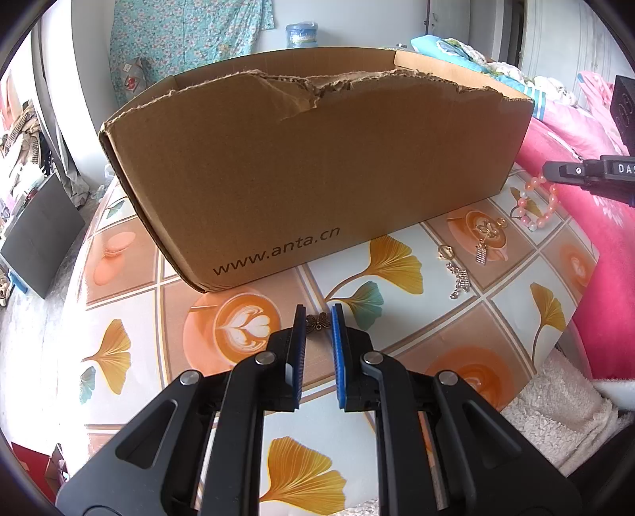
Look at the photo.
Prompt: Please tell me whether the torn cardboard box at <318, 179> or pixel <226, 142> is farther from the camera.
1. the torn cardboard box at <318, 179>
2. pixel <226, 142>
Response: 1

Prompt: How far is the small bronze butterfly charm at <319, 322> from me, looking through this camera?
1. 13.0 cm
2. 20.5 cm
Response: 1

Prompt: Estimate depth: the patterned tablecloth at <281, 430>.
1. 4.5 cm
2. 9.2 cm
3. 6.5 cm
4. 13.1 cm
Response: 2

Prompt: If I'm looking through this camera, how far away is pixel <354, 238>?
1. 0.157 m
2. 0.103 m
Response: 1

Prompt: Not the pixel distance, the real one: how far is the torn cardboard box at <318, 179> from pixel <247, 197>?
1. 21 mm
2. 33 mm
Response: 2

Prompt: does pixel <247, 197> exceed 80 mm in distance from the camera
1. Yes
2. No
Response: 1

